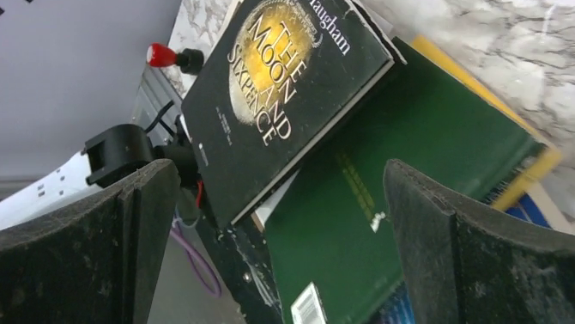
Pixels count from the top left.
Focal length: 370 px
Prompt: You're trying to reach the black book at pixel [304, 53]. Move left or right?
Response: right

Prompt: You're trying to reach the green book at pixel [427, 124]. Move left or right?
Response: right

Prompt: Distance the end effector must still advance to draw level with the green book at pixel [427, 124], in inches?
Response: 3

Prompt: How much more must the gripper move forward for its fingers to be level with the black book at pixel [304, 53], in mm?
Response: 124

